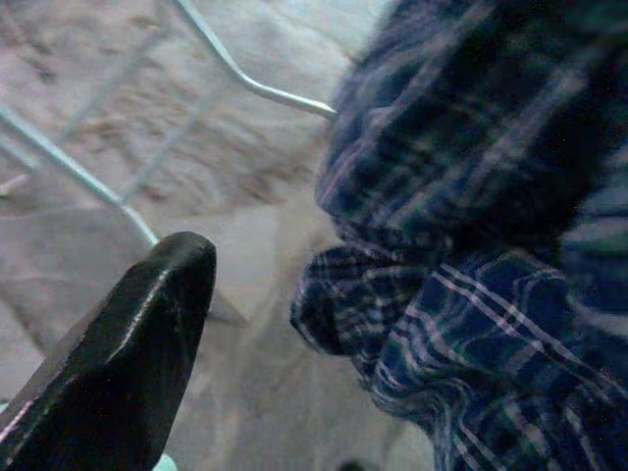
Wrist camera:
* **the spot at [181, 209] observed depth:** 82.2 centimetres
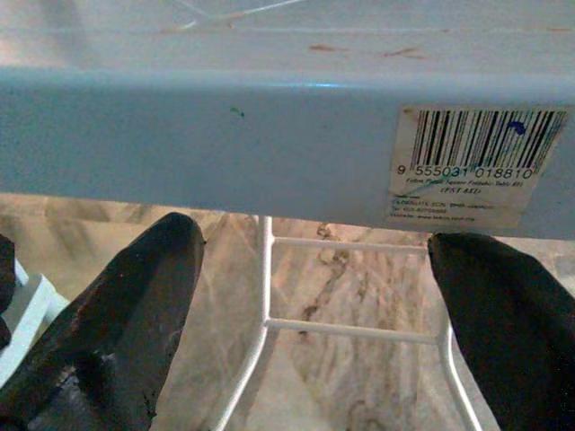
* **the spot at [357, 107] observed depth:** 6.8 centimetres
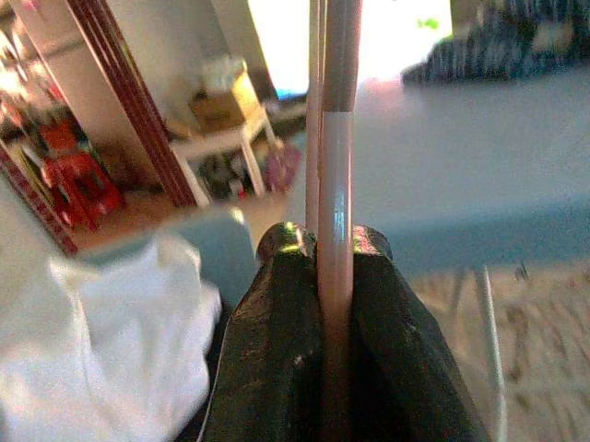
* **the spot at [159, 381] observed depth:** 28.9 centimetres
